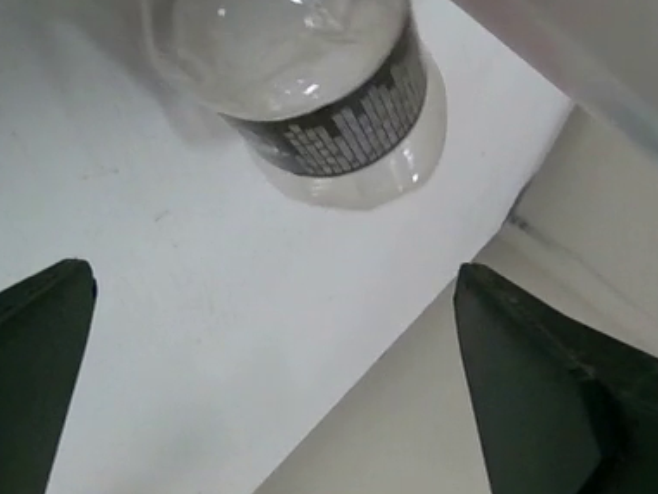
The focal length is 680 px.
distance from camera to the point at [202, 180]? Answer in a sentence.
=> In camera coordinates, the point at [202, 180] has a depth of 24.1 centimetres.
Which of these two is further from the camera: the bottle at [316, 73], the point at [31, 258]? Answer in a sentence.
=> Depth comparison of the bottle at [316, 73] and the point at [31, 258]: the farther is the point at [31, 258].
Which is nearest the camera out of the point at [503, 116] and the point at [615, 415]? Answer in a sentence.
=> Comparing how far the point at [503, 116] and the point at [615, 415] are from the camera, the nearer is the point at [615, 415].
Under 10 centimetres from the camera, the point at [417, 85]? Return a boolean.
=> false
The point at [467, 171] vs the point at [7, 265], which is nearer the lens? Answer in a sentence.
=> From the camera's viewpoint, the closer of the point at [467, 171] and the point at [7, 265] is the point at [7, 265].
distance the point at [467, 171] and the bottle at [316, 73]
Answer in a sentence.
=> The distance separating the point at [467, 171] and the bottle at [316, 73] is roughly 45.0 centimetres.
